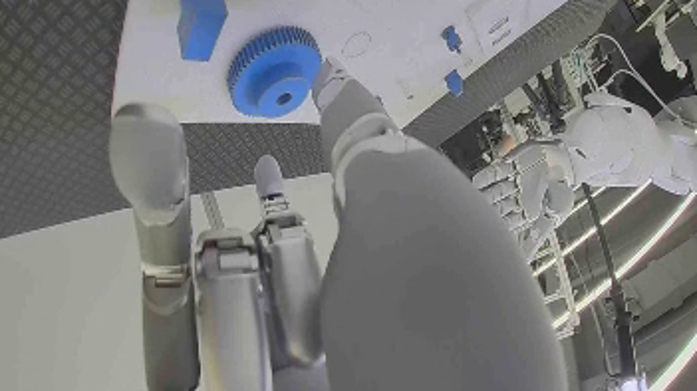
Estimate the blue gear at pixel (275, 72)'s real width, not how big it looks in the image. In cm, please. Tell me briefly. Best guess: 5.6 centimetres.
Please tell me whether the blue gear at pixel (275, 72) or the small blue block at pixel (201, 0) is farther from the camera. Tell me briefly. The blue gear, I'd say.
